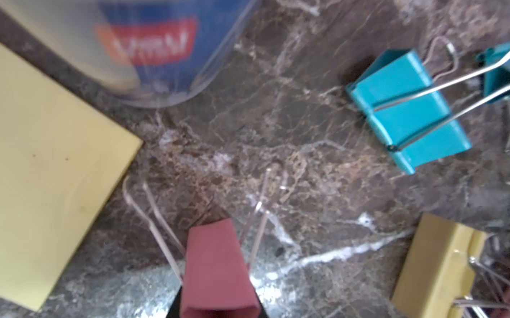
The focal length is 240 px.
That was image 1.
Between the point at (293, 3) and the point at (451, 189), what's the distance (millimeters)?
128 mm

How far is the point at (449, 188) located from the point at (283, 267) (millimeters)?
103 mm

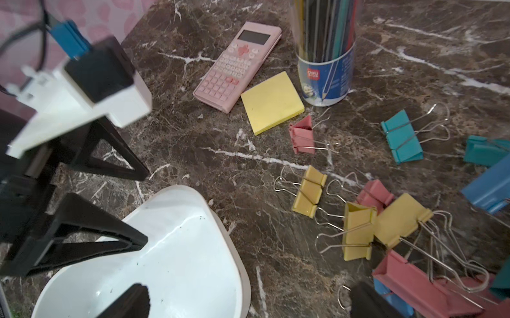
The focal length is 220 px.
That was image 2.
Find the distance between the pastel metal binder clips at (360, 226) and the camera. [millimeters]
203 mm

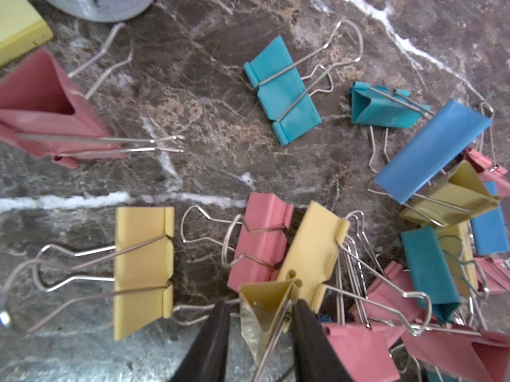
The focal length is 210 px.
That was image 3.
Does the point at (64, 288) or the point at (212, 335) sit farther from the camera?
The point at (64, 288)

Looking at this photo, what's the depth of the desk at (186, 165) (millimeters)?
120 mm

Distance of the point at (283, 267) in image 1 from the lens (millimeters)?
124 mm

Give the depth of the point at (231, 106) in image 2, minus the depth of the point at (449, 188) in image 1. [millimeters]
194 mm

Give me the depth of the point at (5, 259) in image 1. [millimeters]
77 mm

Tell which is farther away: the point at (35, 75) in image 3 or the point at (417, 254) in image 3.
The point at (417, 254) in image 3

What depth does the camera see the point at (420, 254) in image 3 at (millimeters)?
139 mm

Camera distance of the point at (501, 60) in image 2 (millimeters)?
264 mm

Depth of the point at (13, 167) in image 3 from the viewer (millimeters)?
99 mm

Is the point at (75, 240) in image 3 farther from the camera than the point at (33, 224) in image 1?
Yes

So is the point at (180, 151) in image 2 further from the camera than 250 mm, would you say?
Yes

